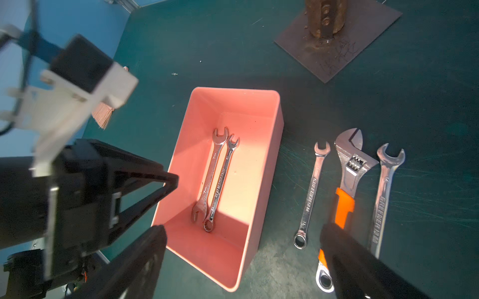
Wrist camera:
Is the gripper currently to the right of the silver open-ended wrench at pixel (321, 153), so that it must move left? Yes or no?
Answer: No.
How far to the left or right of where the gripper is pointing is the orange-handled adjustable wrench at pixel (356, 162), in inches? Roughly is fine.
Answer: 6 in right.
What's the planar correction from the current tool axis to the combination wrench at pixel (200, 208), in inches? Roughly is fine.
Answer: 3 in left and 6 in down.
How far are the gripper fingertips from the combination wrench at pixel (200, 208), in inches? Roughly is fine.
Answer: 10 in.
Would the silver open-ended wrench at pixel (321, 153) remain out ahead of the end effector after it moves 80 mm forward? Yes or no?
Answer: Yes.
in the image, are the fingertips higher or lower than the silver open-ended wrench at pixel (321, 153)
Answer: Lower.
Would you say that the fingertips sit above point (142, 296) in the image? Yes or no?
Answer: Yes.
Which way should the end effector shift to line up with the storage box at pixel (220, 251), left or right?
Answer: Left.
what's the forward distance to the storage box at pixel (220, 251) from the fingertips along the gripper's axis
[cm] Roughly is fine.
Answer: 10 cm.
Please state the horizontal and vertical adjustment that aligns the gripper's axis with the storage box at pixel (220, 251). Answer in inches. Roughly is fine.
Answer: 1 in left and 7 in down.
